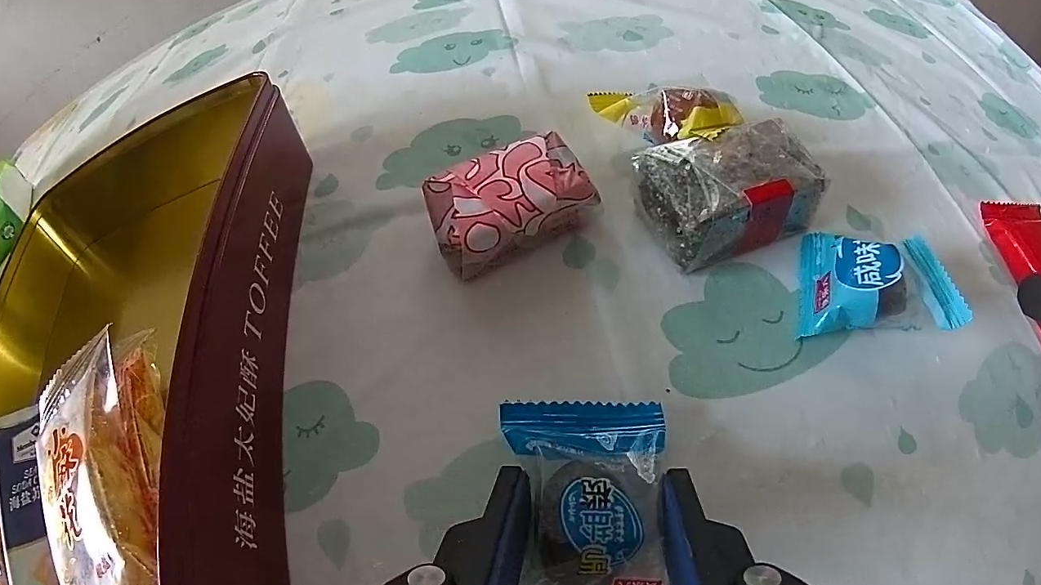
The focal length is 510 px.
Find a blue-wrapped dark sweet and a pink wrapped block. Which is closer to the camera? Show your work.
Blue-wrapped dark sweet: pixel (587, 522), depth ≈ 11.0 cm
Pink wrapped block: pixel (510, 203), depth ≈ 14.2 cm
Comparison: 11.0 < 14.2
Answer: blue-wrapped dark sweet
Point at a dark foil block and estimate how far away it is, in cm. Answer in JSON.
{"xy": [725, 192], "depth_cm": 14.2}
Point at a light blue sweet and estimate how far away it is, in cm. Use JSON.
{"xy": [868, 283], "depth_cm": 13.3}
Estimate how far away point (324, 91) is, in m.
0.22
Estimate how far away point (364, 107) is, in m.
0.20
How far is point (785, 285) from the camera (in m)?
0.16
